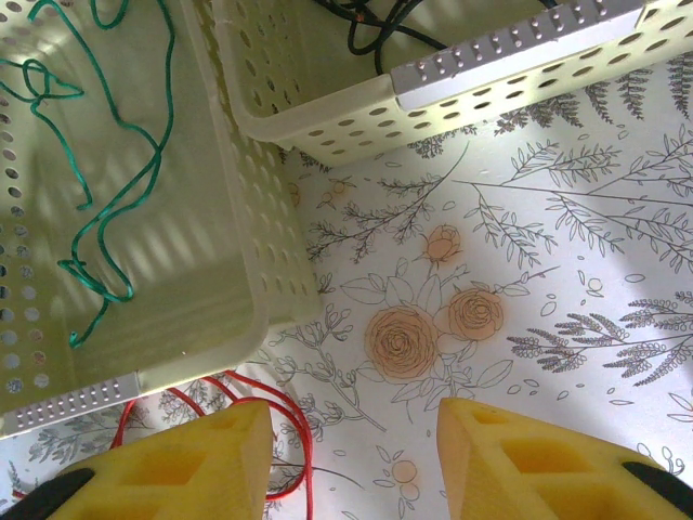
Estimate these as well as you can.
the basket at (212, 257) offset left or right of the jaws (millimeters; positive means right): -84
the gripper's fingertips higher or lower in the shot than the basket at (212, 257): lower
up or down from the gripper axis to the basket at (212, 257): down
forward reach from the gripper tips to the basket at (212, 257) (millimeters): 168
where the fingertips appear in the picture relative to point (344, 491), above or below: above
